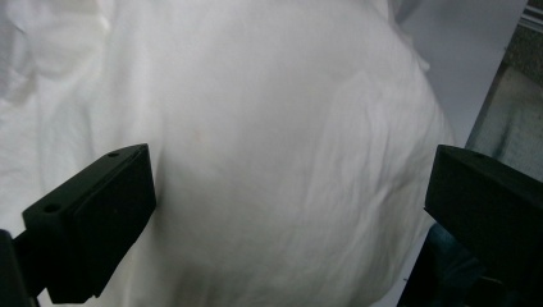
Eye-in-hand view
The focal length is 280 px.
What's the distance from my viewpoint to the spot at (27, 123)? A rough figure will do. Estimated at 234 millimeters.
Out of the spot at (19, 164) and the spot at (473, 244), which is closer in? The closer one is the spot at (473, 244).
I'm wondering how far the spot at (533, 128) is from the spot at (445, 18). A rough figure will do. My estimate is 127 millimeters.
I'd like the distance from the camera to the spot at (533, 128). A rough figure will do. About 247 millimeters from the camera.
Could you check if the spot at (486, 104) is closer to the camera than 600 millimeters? yes
